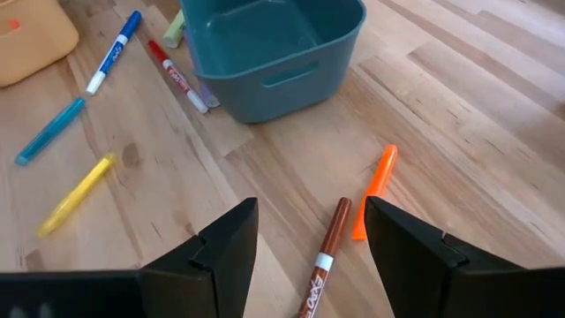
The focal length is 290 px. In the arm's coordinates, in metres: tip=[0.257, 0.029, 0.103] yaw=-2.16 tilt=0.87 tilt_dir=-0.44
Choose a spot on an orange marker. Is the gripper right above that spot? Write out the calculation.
Orange marker: pixel (380, 182)
Spot straight below the gripper: (329, 257)
Offset right in the picture ≈ 0.043 m
Offset up in the picture ≈ 0.058 m
Picture right, in the arm's axes = (cos(yaw), sin(yaw)) = (cos(-2.16), sin(-2.16)) = (-0.556, -0.831)
Picture up, in the arm's axes = (-sin(yaw), cos(yaw)) = (0.831, -0.556)
Move = offset right · picture right + offset up · picture up = 0.043 · (-0.556, -0.831) + 0.058 · (0.831, -0.556) = (0.024, -0.068) m
Goal = tip + move = (0.257, 0.029) + (0.024, -0.068) = (0.281, -0.039) m
Distance to move = √(0.024² + (-0.068)²) = 0.072 m
Lined up (within 0.02 m)? 0.072 ≥ 0.02, so no
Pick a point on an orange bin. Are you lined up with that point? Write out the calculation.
Orange bin: pixel (38, 31)
Spot straight below the gripper: (329, 257)
Offset right in the picture ≈ -0.311 m
Offset up in the picture ≈ 0.244 m
Picture right, in the arm's axes = (cos(yaw), sin(yaw)) = (cos(-2.16), sin(-2.16)) = (-0.556, -0.831)
Picture up, in the arm's axes = (-sin(yaw), cos(yaw)) = (0.831, -0.556)
Move = offset right · picture right + offset up · picture up = -0.311 · (-0.556, -0.831) + 0.244 · (0.831, -0.556) = (0.376, 0.123) m
Goal = tip + move = (0.257, 0.029) + (0.376, 0.123) = (0.633, 0.152) m
Distance to move = √(0.376² + 0.123²) = 0.396 m
Lined up (within 0.02 m)? 0.396 ≥ 0.02, so no
